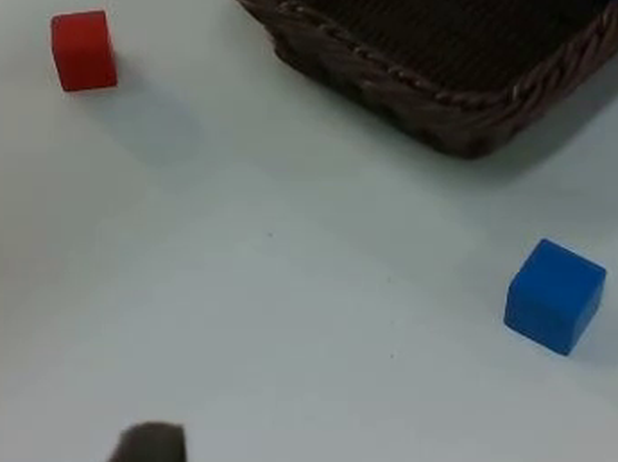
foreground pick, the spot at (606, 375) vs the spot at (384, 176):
spot at (606, 375)
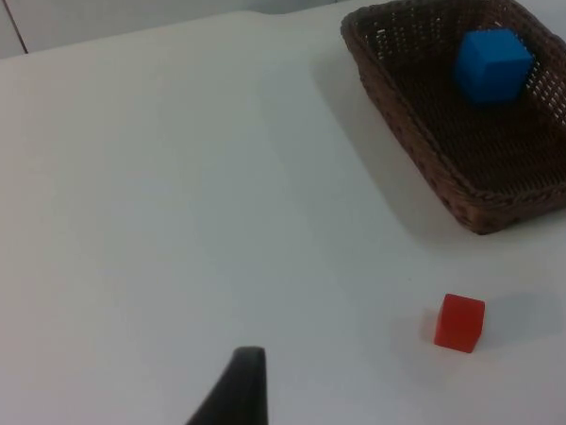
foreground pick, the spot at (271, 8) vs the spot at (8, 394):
spot at (8, 394)
